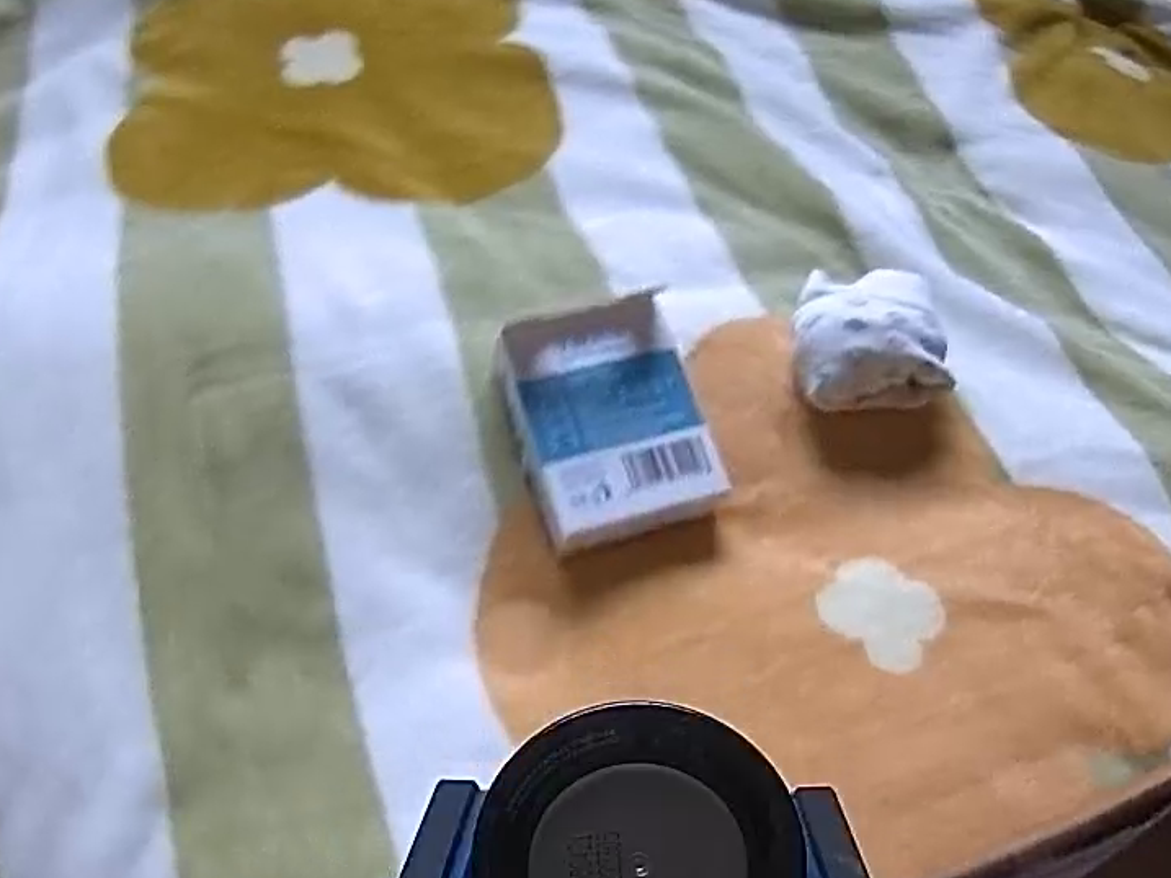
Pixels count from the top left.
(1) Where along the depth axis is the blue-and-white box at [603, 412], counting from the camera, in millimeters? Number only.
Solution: 368
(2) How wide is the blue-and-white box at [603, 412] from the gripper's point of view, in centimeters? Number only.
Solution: 6.8
